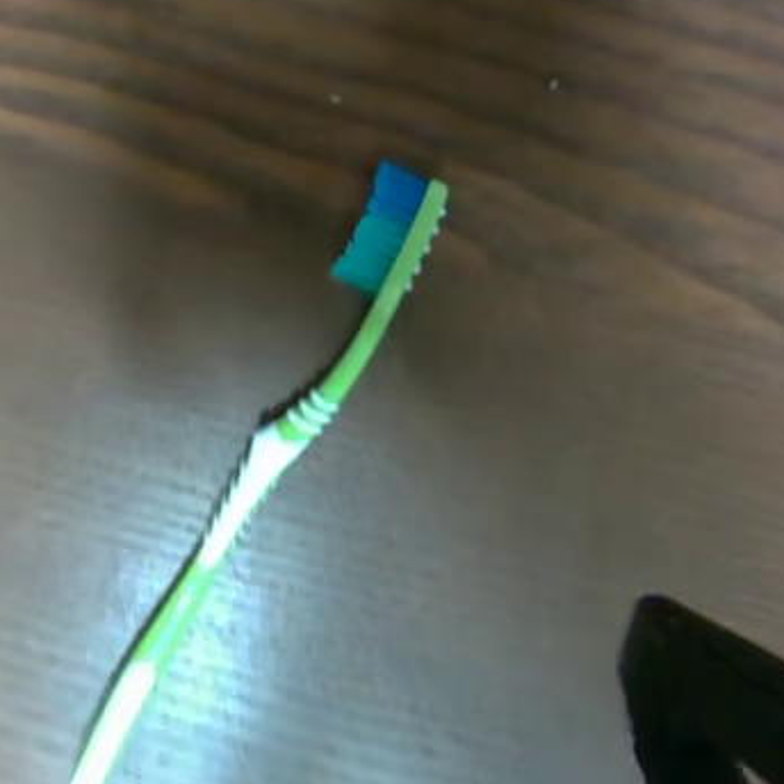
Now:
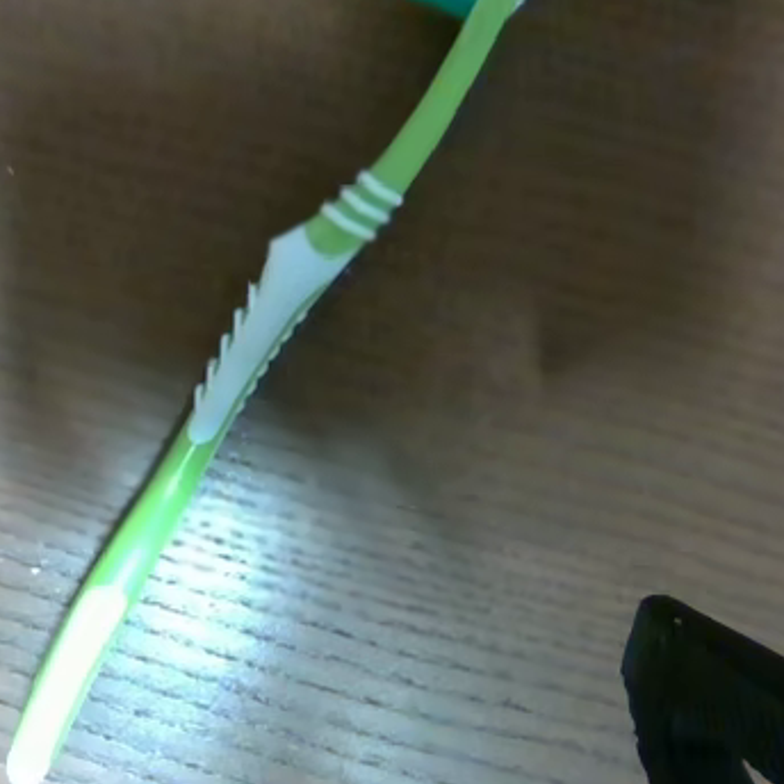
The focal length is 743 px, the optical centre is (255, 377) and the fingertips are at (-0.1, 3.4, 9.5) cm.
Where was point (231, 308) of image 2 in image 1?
[229, 478]
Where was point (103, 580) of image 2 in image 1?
[138, 661]
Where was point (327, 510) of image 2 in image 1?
[295, 609]
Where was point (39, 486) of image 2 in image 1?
[95, 595]
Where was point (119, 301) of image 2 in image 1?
[155, 469]
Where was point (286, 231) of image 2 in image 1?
[264, 428]
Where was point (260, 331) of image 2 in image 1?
[248, 494]
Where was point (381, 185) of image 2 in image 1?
[323, 400]
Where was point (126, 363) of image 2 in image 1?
[159, 510]
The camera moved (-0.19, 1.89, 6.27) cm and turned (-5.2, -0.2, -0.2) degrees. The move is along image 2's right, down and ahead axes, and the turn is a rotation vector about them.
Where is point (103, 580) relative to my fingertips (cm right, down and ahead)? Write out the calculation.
Same point in image 1: (138, 661)
Lens distortion: small
Without the rotation = (138, 661) rotated by (5.2, 0.2, 0.2) degrees = (143, 586)
Parallax in x = 143 - 103 = 40 px
Pixels from centre = 143 - 255 = -112 px
Depth = (focal length × move right - pixels from centre × move ahead) / parallax = (743 × (-0.19) - (-112) × 6.27) / 40 = (-141.17 - (-702.24)) / 40 = 561.07 / 40 = 14.0 cm
Right of the camera = (x - centre x) × depth / focal length = (103 - 255) × 14.0 / 743 = -2.9 cm
Down from the camera = (y - centre y) × depth / focal length = (580 - 377) × 14.0 / 743 = 3.8 cm
From the fingertips = (right, down, depth) - fingertips = (-2.9, 3.8, 14.0) - (-0.1, 3.4, 9.5) = (-2.8, 0.4, 4.5) cm
Is that point where the fingertips would close? no
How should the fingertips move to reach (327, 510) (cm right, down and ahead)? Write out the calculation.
Same point in image 1: (295, 609)
Lens distortion: small
Without the rotation = (295, 609) rotated by (5.2, 0.2, 0.2) degrees = (296, 537)
Parallax in x = 296 - 327 = -31 px
Pixels from centre = 296 - 255 = 41 px
Depth = (focal length × move right - pixels from centre × move ahead) / parallax = (743 × (-0.19) - 41 × 6.27) / (-31) = (-141.17 - 257.07) / (-31) = -398.24 / (-31) = 12.8 cm
Right of the camera = (x - centre x) × depth / focal length = (327 - 255) × 12.8 / 743 = 1.2 cm
Down from the camera = (y - centre y) × depth / focal length = (510 - 377) × 12.8 / 743 = 2.3 cm
From the fingertips = (right, down, depth) - fingertips = (1.2, 2.3, 12.8) - (-0.1, 3.4, 9.5) = (1.3, -1.1, 3.3) cm
Is that point where the fingertips would close? no
